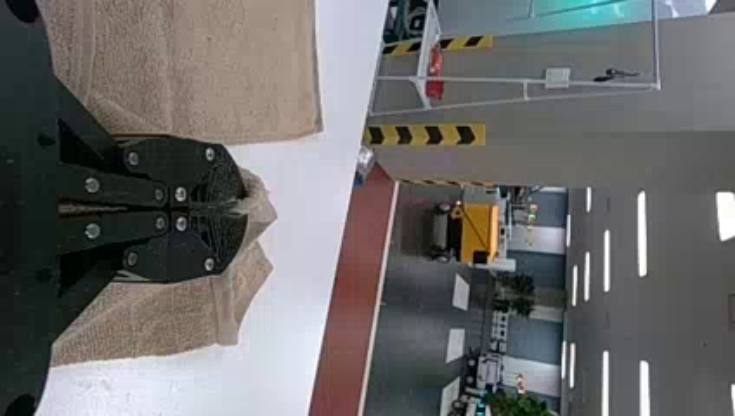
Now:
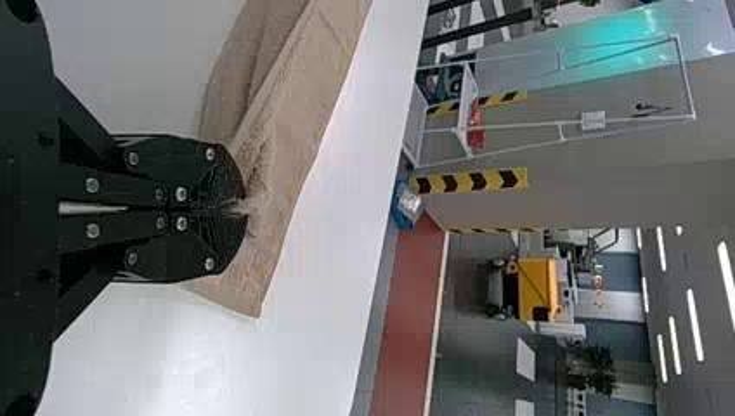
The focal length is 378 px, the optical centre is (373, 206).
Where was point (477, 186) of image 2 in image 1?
[432, 140]
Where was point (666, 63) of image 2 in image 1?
[640, 19]
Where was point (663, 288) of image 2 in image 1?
[584, 227]
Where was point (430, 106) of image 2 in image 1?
[387, 45]
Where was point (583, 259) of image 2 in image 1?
[520, 198]
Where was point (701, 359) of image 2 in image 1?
[606, 290]
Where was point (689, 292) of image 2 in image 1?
[606, 232]
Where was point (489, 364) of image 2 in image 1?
[429, 301]
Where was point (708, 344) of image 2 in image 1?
[615, 279]
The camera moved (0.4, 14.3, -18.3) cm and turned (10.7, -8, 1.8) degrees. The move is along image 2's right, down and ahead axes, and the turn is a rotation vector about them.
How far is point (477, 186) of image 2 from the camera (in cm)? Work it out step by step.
Match in image 1: (432, 140)
Lens distortion: small
Without the rotation = (432, 140) rotated by (-10.7, 8, -1.8) degrees = (485, 208)
Shift in y = 208 - 186 = 22 px
Pixels from centre = 208 - 206 = 2 px
Depth = (focal length × move down - pixels from centre × move ahead) / shift = (378 × 14.3 - 2 × (-18.3)) / 22 = (5405.4 - (-36.6)) / 22 = 5442 / 22 = 247.4 cm
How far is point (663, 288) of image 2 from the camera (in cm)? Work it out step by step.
Match in image 1: (584, 227)
Lens distortion: small
Without the rotation = (584, 227) rotated by (-10.7, 8, -1.8) degrees = (669, 297)
Shift in y = 297 - 288 = 9 px, too small to triangulate
Depth by eye ≈ 937.4 cm
